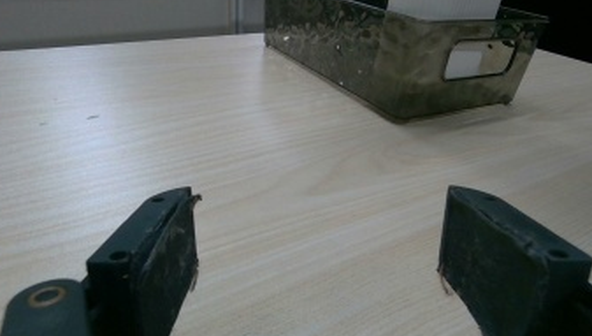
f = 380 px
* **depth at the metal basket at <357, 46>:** 0.35 metres
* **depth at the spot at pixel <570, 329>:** 0.07 metres
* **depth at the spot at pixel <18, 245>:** 0.18 metres
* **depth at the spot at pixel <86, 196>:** 0.21 metres
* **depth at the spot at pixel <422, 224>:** 0.22 metres
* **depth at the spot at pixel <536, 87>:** 0.46 metres
